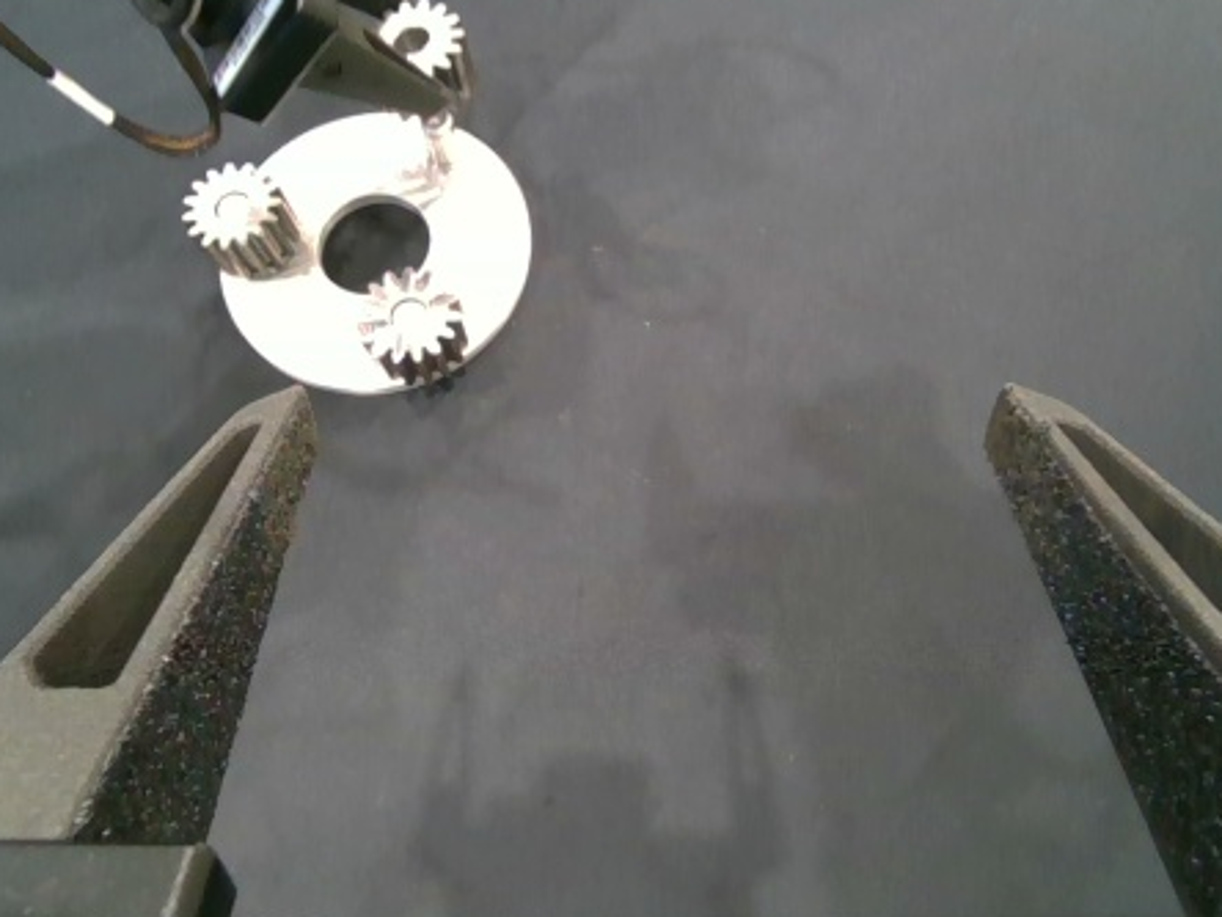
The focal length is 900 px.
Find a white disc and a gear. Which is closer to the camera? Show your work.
White disc: pixel (345, 166), depth ≈ 41.4 cm
Gear: pixel (240, 218), depth ≈ 37.5 cm
Compare the depths: 37.5 < 41.4
Answer: gear
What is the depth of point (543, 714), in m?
0.341
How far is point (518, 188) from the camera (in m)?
0.407
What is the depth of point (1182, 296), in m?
0.385
